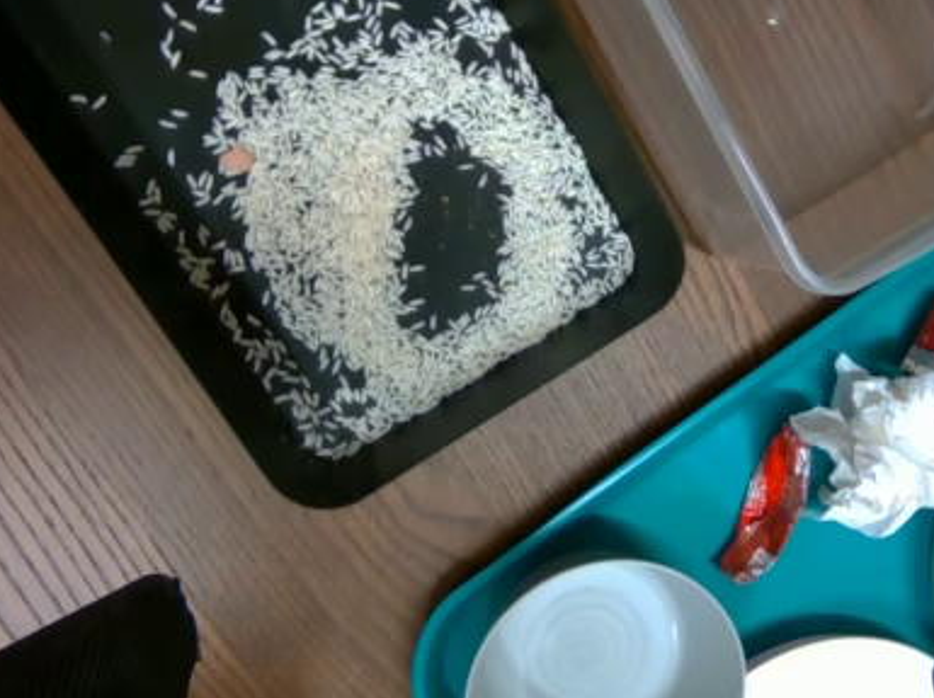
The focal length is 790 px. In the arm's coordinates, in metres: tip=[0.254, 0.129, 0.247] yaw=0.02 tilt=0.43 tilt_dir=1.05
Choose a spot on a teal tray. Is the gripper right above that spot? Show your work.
Teal tray: at (847, 582)
Going straight down, the gripper lands at: (430, 364)
Error right in the image ≈ 0.207 m
Error up in the image ≈ -0.114 m
Image right, in the arm's axes = (cos(yaw), sin(yaw)) = (cos(0.02), sin(0.02)) = (1.000, 0.020)
Image up, in the arm's axes = (-sin(yaw), cos(yaw)) = (-0.020, 1.000)
Move = error right × image right + error up × image up = 0.207 × (1.000, 0.020) + (-0.114) × (-0.020, 1.000) = (0.209, -0.110) m
New position = tip + move = (0.254, 0.129) + (0.209, -0.110) = (0.463, 0.019) m
Distance to move = √(0.209² + (-0.110)²) = 0.236 m
Lined up (within 0.02 m)? 0.236 ≥ 0.02, so no
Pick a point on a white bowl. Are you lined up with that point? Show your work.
White bowl: at (605, 679)
Going straight down, the gripper lands at: (430, 364)
Error right in the image ≈ 0.080 m
Error up in the image ≈ -0.151 m
Image right, in the arm's axes = (cos(yaw), sin(yaw)) = (cos(0.02), sin(0.02)) = (1.000, 0.020)
Image up, in the arm's axes = (-sin(yaw), cos(yaw)) = (-0.020, 1.000)
Move = error right × image right + error up × image up = 0.080 × (1.000, 0.020) + (-0.151) × (-0.020, 1.000) = (0.083, -0.149) m
New position = tip + move = (0.254, 0.129) + (0.083, -0.149) = (0.337, -0.020) m
Distance to move = √(0.083² + (-0.149)²) = 0.171 m
Lined up (within 0.02 m)? 0.171 ≥ 0.02, so no
